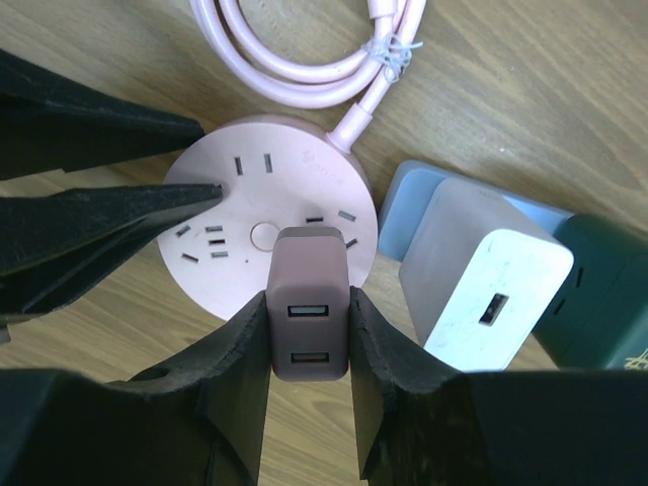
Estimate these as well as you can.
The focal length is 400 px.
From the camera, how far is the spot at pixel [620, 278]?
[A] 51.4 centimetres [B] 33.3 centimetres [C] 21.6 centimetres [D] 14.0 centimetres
[D] 14.0 centimetres
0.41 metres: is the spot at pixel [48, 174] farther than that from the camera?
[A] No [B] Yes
[A] No
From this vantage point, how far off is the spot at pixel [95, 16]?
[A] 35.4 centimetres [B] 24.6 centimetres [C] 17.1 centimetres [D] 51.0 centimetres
[C] 17.1 centimetres
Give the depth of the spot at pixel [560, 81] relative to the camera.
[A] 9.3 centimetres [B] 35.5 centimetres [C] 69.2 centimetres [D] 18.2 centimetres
[D] 18.2 centimetres
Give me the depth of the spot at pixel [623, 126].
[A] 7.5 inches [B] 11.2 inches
[A] 7.5 inches
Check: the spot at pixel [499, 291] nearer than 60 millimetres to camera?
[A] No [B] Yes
[A] No
